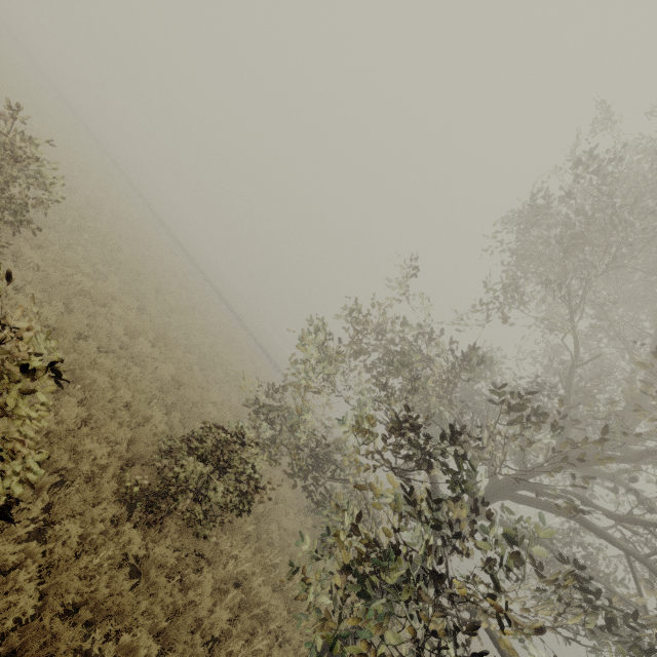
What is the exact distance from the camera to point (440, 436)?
492 cm

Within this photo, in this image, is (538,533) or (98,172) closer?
(538,533)

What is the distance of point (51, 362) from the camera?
306cm

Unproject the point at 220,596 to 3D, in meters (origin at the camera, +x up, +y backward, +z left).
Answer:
(-5.76, -7.05, 2.32)

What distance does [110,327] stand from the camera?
10492mm

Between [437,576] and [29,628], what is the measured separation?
16.8 feet

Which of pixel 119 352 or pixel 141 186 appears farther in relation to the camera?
pixel 141 186

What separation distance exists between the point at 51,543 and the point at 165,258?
22207mm

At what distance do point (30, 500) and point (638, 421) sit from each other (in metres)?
13.9

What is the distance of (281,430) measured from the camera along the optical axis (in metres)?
11.3

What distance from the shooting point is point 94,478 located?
6477 millimetres

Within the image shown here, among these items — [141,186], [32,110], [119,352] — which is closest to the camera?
[119,352]

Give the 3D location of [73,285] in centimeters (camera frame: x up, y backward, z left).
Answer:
(126, -974, 757)

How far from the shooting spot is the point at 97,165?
24.0m

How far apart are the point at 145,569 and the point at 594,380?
42.4 feet

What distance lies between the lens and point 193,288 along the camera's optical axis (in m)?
24.5

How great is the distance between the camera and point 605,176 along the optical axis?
26.7 feet

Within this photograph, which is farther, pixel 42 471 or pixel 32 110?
pixel 32 110

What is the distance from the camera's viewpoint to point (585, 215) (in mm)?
8305

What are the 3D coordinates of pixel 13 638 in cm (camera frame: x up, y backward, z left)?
(-373, -396, 379)

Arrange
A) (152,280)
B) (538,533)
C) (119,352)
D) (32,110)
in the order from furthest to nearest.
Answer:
(32,110) > (152,280) > (119,352) > (538,533)

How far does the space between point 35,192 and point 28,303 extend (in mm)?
7548
